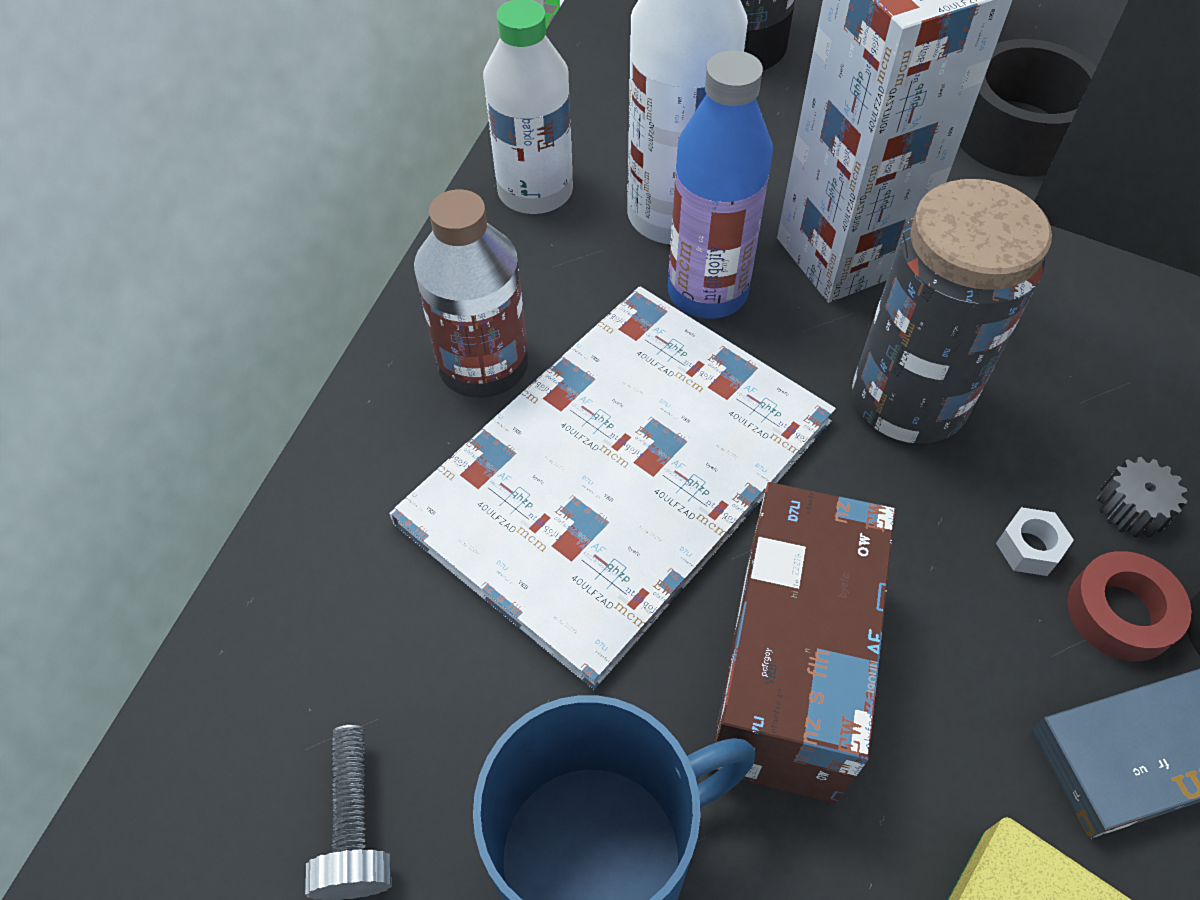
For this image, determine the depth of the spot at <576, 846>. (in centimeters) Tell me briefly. Roughly 48.5 centimeters from the viewpoint.
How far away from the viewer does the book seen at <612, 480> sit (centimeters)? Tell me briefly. Roughly 58.6 centimeters.
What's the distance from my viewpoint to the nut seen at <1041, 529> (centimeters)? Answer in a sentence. The nut seen at <1041, 529> sits about 57.3 centimeters away.
